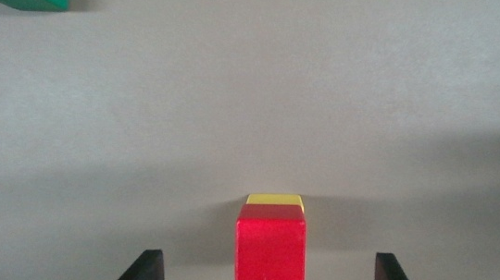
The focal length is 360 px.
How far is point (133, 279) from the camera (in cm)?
12.5
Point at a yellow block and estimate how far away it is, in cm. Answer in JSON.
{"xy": [256, 199], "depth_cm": 33.5}
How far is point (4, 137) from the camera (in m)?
0.347
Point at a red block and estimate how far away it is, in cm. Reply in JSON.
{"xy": [269, 254], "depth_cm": 25.9}
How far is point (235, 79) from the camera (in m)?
0.352
